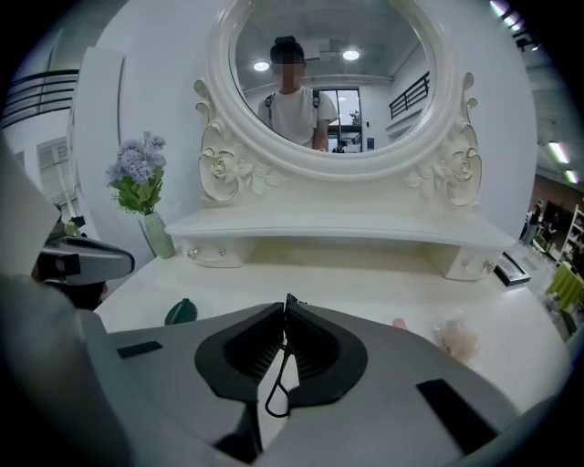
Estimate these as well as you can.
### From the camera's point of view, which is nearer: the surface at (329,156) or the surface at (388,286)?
the surface at (388,286)

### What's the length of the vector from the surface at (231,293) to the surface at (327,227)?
0.177 m

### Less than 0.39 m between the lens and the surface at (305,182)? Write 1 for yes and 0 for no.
1

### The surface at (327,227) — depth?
0.174 m

